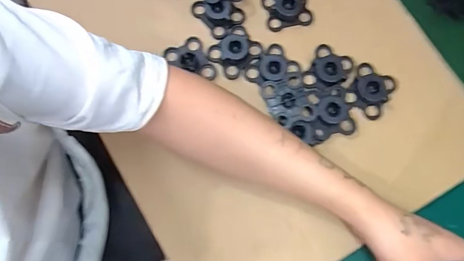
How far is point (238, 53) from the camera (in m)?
0.402
